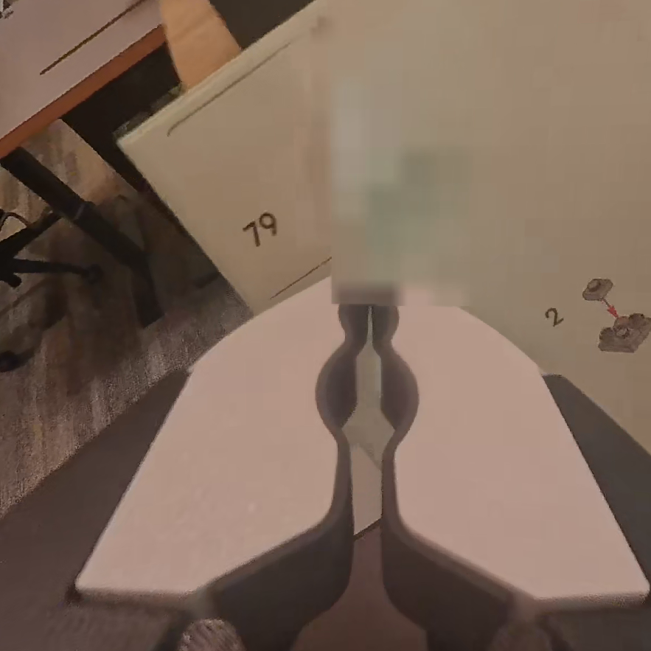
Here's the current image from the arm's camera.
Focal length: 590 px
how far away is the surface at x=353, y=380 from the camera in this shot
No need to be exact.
around 11 cm
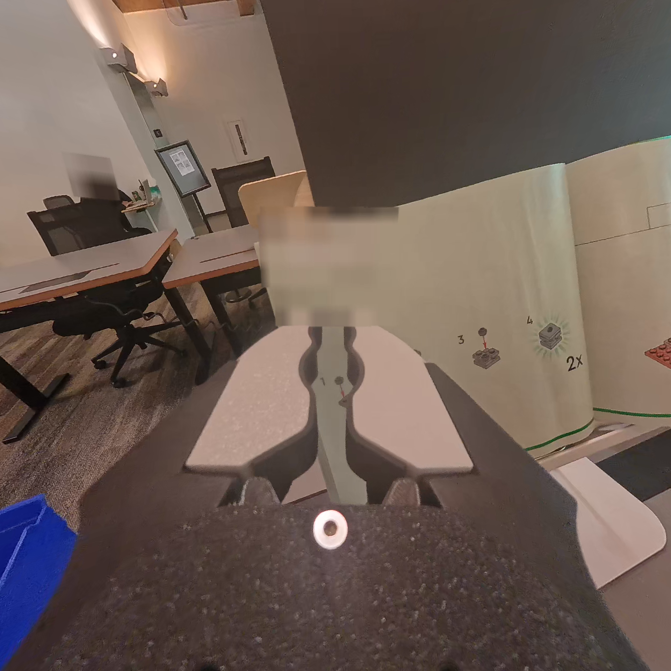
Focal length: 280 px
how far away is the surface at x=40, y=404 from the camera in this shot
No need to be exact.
around 174 cm
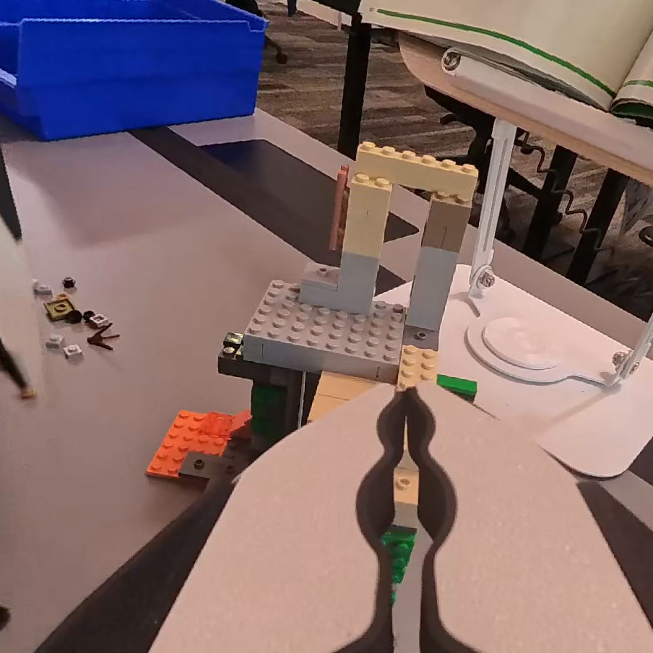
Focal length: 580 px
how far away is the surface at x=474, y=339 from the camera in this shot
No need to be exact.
around 42 cm
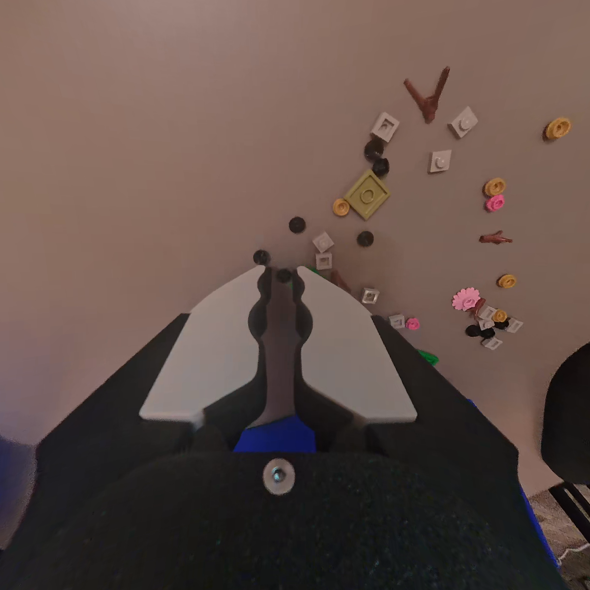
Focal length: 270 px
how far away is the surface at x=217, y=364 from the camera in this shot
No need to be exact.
around 7 cm
